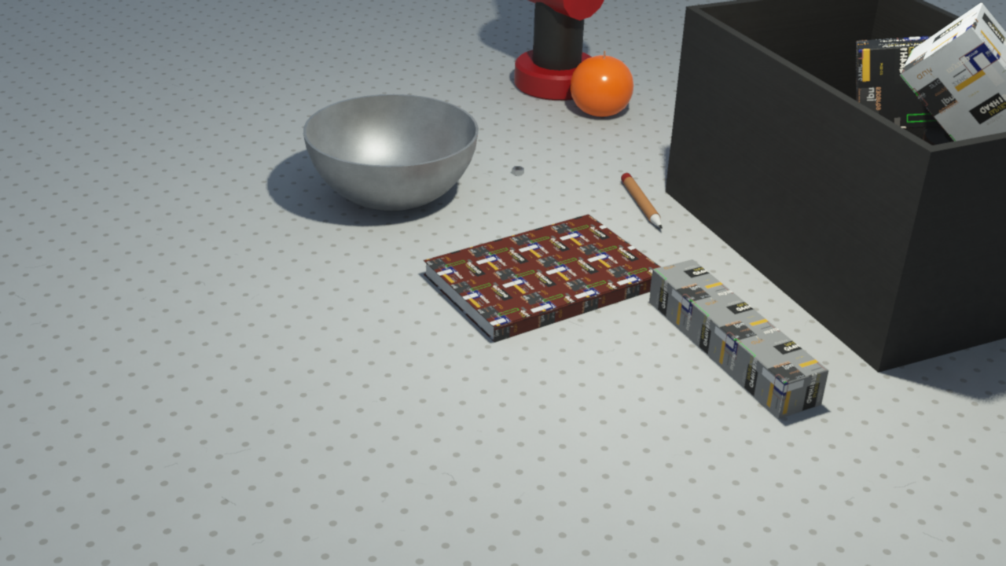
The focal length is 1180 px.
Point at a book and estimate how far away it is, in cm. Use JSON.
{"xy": [541, 276], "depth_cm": 116.0}
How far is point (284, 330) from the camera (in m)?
1.10
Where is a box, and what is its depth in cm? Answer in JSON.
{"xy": [739, 339], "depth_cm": 103.8}
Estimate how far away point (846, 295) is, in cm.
108.7
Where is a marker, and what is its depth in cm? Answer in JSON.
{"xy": [641, 200], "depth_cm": 131.6}
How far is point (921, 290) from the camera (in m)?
1.03
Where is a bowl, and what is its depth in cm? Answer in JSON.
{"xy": [391, 143], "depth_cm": 138.5}
